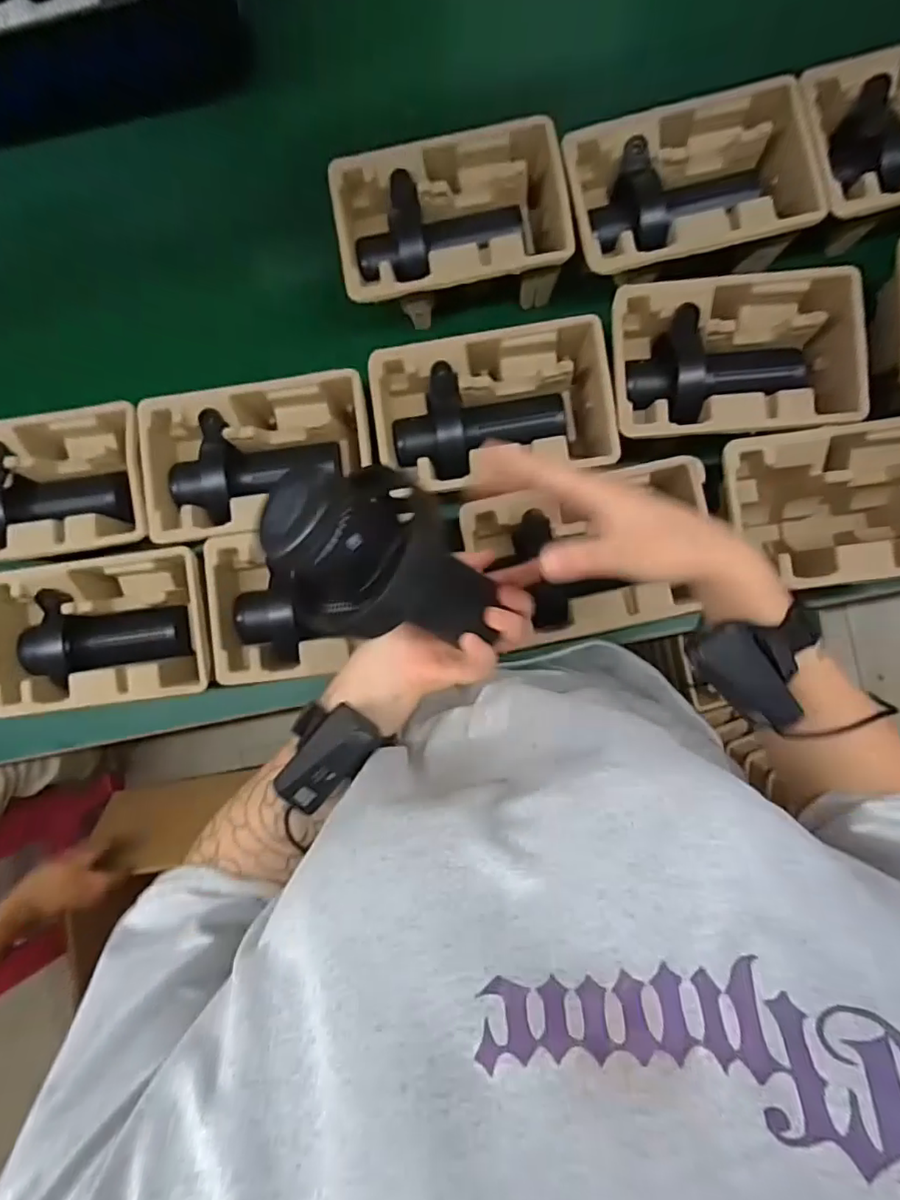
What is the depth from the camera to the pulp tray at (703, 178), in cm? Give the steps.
Edge pixels: (576, 225), (818, 165)
True size parallel to the image plane ≈ 25.4 cm
Size in pixels = √((818 − 576)² + (225 − 165)²) = 249 px
Focal length ≈ 570 px
Distance from the camera = focal length × true size / size in pixels = 570 × 25.4 / 249 = 58.1 cm
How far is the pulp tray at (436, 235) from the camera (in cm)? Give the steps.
Edge pixels: (337, 246), (570, 203)
True size parallel to the image plane ≈ 25.1 cm
Size in pixels = √((570 − 337)² + (246 − 203)²) = 237 px
Distance from the camera = focal length × true size / size in pixels = 570 × 25.1 / 237 = 60.4 cm
